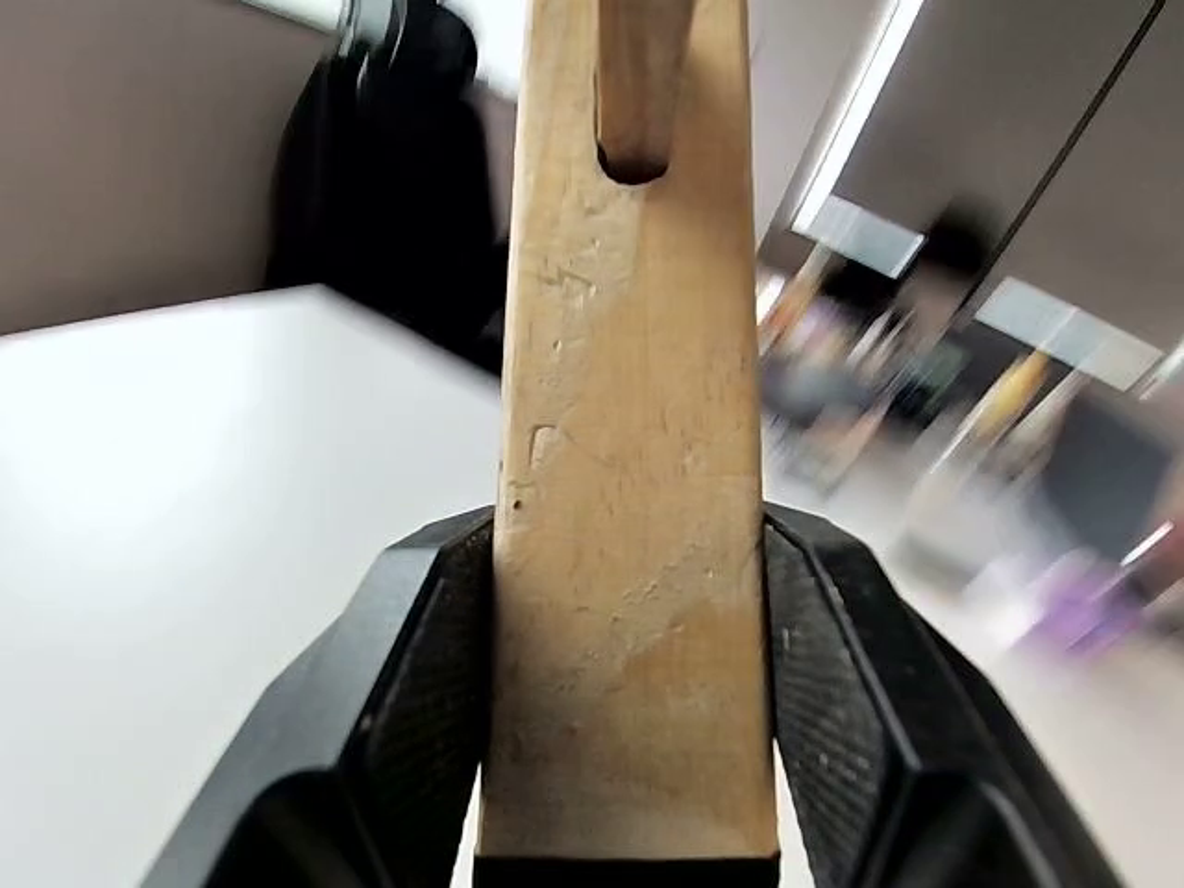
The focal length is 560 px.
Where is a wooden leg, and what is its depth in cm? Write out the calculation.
Pixel: (629, 444)
Edge pixels: (504, 444), (759, 444)
Apparent size = 759 - 504 = 255 px
Actual size ~ 3.9 cm
Distance = focal length * actual size / apparent size = 560 * 3.9 / 255 = 8.6 cm
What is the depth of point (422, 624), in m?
0.063
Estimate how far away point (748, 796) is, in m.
0.077
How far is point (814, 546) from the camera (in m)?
0.072
